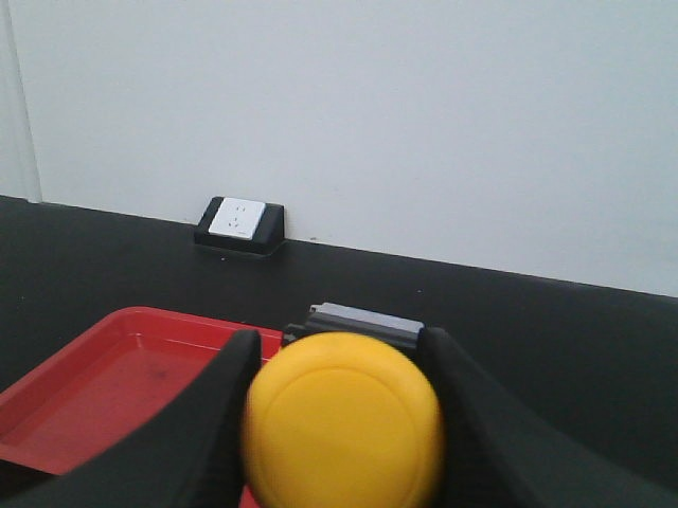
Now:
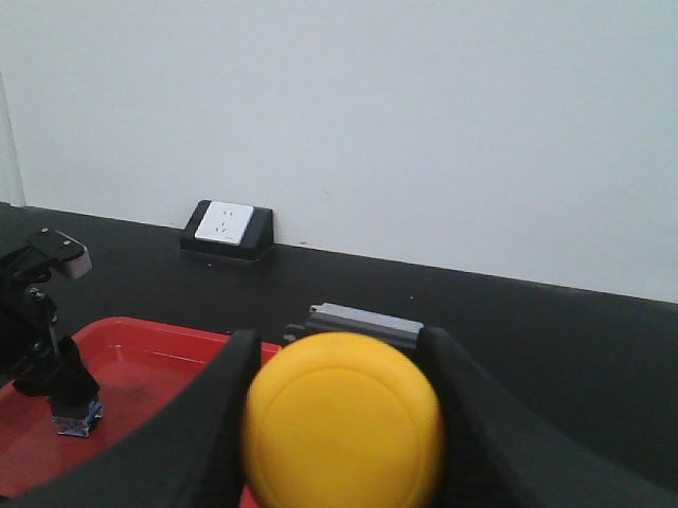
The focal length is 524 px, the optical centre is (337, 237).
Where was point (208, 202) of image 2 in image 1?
[220, 198]
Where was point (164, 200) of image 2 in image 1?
[178, 197]
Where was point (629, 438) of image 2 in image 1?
[622, 422]
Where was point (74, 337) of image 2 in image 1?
[97, 325]
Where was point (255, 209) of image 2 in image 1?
[267, 205]
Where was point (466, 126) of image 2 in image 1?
[470, 126]
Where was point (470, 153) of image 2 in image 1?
[474, 152]
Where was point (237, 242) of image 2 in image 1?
[250, 237]
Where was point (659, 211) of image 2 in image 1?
[656, 208]
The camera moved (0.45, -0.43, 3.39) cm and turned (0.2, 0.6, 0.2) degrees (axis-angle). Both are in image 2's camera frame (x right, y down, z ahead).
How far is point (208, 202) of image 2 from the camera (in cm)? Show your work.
Match in image 1: (220, 198)
Lens distortion: small
Corrected for the turn = (220, 198) rotated by (-0.2, -0.6, -0.2) degrees = (214, 200)
Disparity in x = 214 - 208 = 6 px, too small to triangulate
Estimated depth: about 98.6 cm
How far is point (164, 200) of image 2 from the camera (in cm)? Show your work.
Match in image 1: (178, 197)
Lens distortion: small
Corrected for the turn = (178, 197) rotated by (-0.2, -0.6, -0.2) degrees = (172, 199)
Disparity in x = 172 - 164 = 8 px, too small to triangulate
Estimated depth: about 103.1 cm
